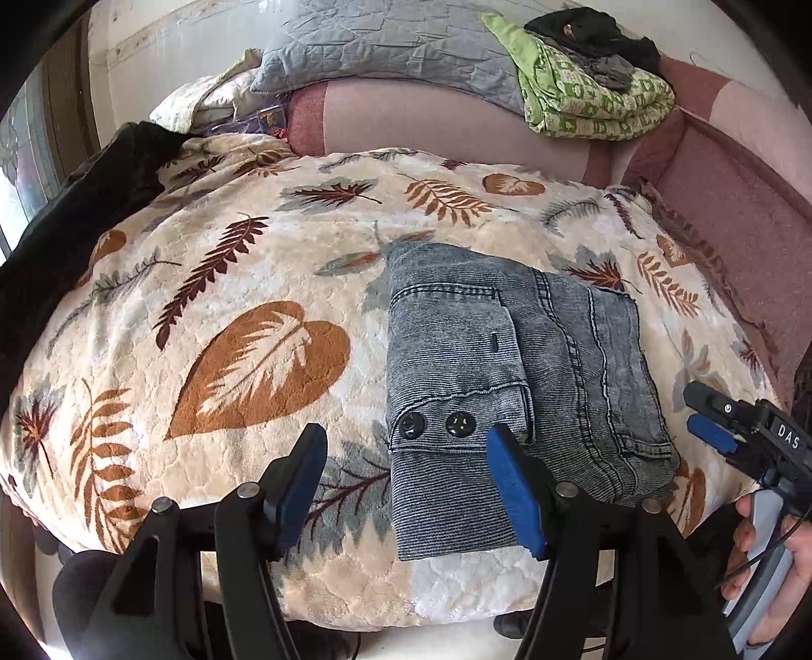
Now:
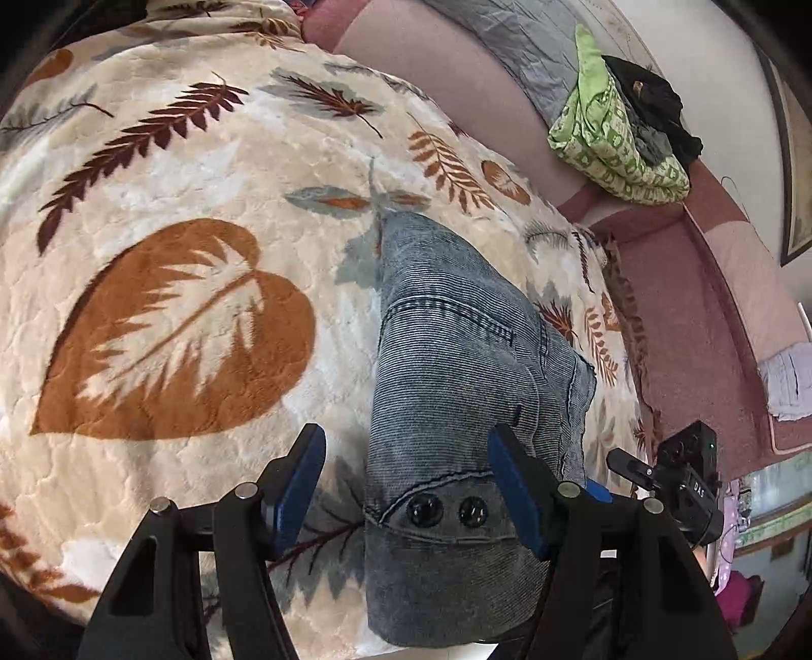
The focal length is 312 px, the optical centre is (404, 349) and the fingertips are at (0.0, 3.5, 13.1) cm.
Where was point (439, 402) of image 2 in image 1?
[418, 350]
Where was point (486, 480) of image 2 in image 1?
[471, 397]
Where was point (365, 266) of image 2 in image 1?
[384, 296]
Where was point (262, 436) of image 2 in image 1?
[316, 414]
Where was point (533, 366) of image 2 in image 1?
[526, 308]
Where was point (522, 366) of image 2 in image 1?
[500, 307]
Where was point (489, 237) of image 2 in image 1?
[494, 235]
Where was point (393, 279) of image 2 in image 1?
[390, 292]
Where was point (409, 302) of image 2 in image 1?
[394, 299]
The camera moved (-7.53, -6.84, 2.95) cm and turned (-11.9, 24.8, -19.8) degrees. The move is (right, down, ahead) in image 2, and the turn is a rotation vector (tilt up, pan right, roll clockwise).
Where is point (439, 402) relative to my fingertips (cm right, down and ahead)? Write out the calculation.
Same point in image 1: (418, 350)
Lens distortion: small
With the camera's turn undone = (418, 350) rotated by (11.9, -24.8, 19.8) degrees = (289, 262)
Disparity in x = 289 - 439 = -150 px
Pixels from centre = 289 - 404 = -115 px
Depth = (focal length × move right - pixels from centre × move ahead) / disparity = (312 × (-7.53) - (-115) × 2.95) / (-150) = (-2349.36 - (-339.25)) / (-150) = -2010.11 / (-150) = 13.4 cm
Right of the camera = (x - centre x) × depth / focal length = (439 - 404) × 13.4 / 312 = 1.5 cm
Down from the camera = (y - centre y) × depth / focal length = (402 - 349) × 13.4 / 312 = 2.3 cm
Offset = (right, down, depth) - fingertips = (1.5, 2.3, 13.4) - (0.0, 3.5, 13.1) = (1.5, -1.2, 0.3) cm
Would the fingertips close on that exact spot? maybe
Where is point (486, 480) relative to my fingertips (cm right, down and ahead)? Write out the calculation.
Same point in image 1: (471, 397)
Lens distortion: small
With the camera's turn undone = (471, 397) rotated by (11.9, -24.8, 19.8) degrees = (327, 328)
Disparity in x = 327 - 486 = -159 px
Pixels from centre = 327 - 404 = -77 px
Depth = (focal length × move right - pixels from centre × move ahead) / disparity = (312 × (-7.53) - (-77) × 2.95) / (-159) = (-2349.36 - (-227.15)) / (-159) = -2122.21 / (-159) = 13.3 cm
Right of the camera ≈ 3.8 cm
Down from the camera ≈ 6.1 cm
Offset = (right, down, depth) - fingertips = (3.8, 6.1, 13.3) - (0.0, 3.5, 13.1) = (3.8, 2.6, 0.2) cm
Would the fingertips close on that exact spot? no
